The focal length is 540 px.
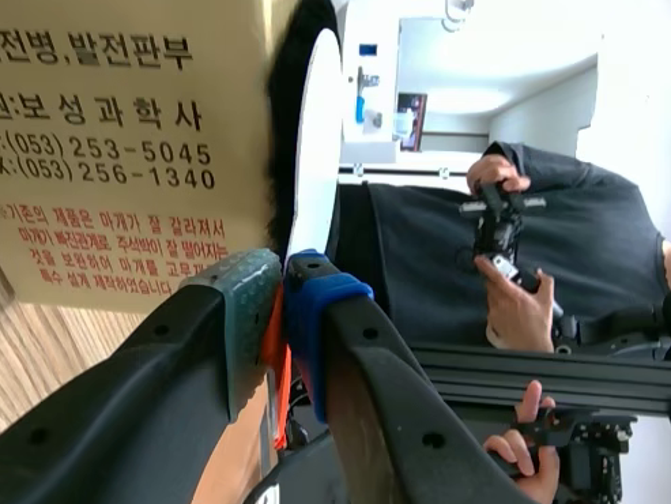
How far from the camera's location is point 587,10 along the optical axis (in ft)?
7.581

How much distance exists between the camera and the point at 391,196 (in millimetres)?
1020

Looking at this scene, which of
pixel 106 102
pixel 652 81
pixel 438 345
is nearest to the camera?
pixel 106 102

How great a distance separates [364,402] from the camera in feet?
0.235

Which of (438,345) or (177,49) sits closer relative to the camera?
(177,49)

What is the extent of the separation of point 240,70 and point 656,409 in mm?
849

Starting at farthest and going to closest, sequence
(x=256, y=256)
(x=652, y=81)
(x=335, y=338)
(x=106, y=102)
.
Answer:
(x=652, y=81) → (x=106, y=102) → (x=256, y=256) → (x=335, y=338)

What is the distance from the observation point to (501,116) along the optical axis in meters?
2.955

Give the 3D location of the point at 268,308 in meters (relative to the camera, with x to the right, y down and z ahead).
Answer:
(-0.013, 0.011, 0.106)

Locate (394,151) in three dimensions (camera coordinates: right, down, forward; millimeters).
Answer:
(242, -414, 2219)

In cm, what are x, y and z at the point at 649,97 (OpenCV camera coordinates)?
(137.5, -67.6, 232.1)

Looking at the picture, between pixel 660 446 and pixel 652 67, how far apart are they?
1.648m

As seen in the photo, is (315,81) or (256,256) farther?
(315,81)

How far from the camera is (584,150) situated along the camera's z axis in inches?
93.61

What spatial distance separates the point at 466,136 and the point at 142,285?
2.912 meters

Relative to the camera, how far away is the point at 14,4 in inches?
4.55

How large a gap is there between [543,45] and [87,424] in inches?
106.92

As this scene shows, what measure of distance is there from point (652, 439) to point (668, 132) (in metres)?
1.341

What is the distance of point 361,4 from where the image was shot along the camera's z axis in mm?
2410

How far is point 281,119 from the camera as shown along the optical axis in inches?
5.17

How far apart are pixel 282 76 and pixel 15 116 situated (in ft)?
0.232

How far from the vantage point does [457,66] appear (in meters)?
2.583
